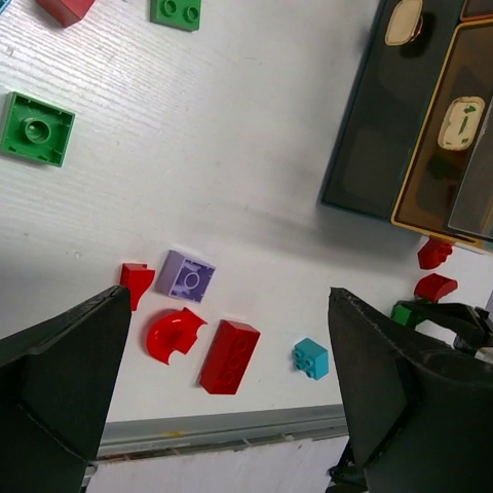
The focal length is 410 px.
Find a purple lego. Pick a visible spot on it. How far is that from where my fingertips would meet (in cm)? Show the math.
Where the fingertips would meet: pixel (227, 295), depth ≈ 14.9 cm
Purple lego: pixel (184, 277), depth ≈ 30.5 cm
Forward = object depth − fingertip depth = 30.5 − 14.9 = 15.6 cm
Right of the fingertips ≈ -3.8 cm
Down from the fingertips ≈ 0.4 cm
Distance = √(forward² + right² + down²) = √(15.6² + (-3.8)² + 0.4²) = 16.1 cm
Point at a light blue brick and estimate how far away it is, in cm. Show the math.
Location: (309, 354)
Opposite edges: (295, 347), (327, 370)
Span in pixels = √((327 − 295)² + (370 − 347)²) = 39 px
Physical span ≈ 4.3 cm
Depth = focal length × physical span / span in pixels = 410 × 4.3 / 39 = 45.2 cm
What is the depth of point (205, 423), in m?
0.40
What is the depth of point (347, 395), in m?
0.12
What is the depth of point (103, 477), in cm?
33.4
